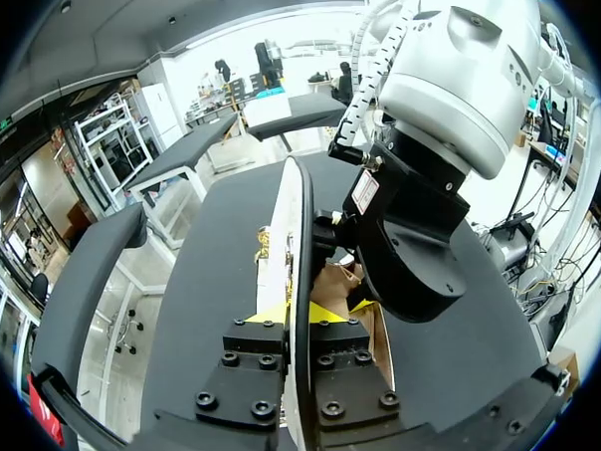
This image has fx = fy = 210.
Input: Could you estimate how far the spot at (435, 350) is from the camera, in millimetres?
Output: about 215 millimetres
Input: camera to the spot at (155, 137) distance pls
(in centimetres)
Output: about 333.1 centimetres
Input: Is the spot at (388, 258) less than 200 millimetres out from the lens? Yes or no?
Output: yes
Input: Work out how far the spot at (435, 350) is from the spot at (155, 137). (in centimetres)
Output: about 488.1 centimetres
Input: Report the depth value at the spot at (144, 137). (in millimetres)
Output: about 3083 millimetres
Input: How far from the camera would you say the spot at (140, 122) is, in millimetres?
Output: about 2920 millimetres
